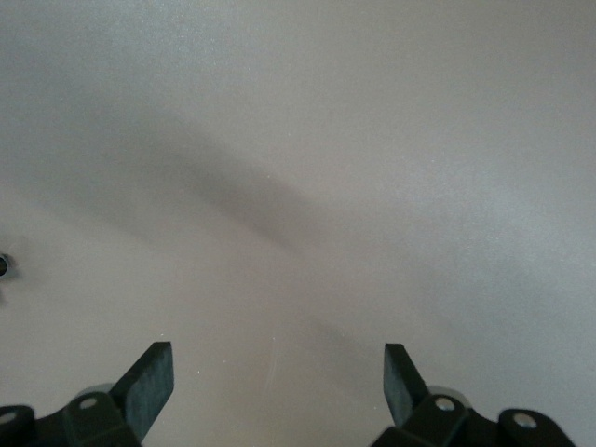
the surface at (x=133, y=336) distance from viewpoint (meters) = 0.282
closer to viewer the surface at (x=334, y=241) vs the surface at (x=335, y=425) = surface at (x=334, y=241)
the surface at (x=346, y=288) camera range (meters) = 0.266
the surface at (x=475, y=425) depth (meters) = 0.101
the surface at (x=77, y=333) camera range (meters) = 0.283
